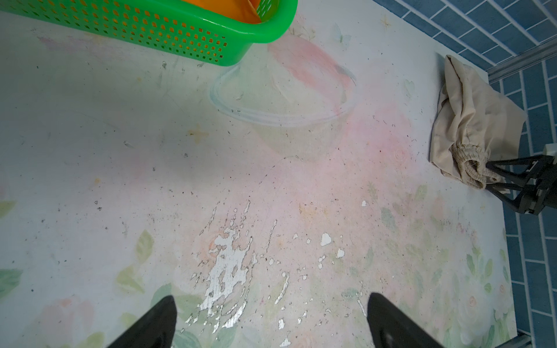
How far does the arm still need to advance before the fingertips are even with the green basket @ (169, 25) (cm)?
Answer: 17.1 cm
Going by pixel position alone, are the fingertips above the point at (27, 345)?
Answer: yes
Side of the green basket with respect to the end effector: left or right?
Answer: left
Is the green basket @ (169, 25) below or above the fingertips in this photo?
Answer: above
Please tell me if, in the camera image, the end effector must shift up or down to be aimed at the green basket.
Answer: up
